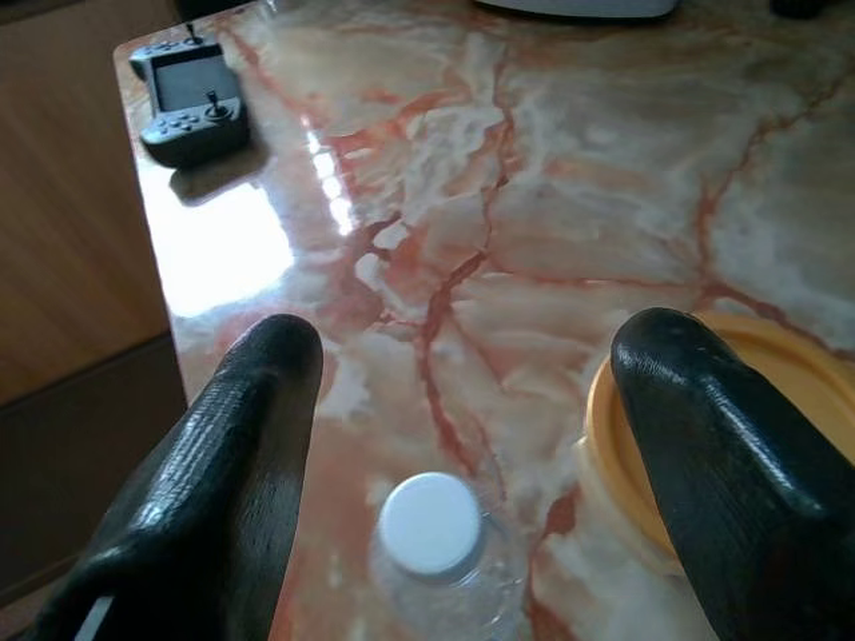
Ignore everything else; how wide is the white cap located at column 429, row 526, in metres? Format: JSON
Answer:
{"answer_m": 0.029}
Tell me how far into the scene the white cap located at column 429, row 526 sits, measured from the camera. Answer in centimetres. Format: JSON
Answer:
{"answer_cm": 15.1}
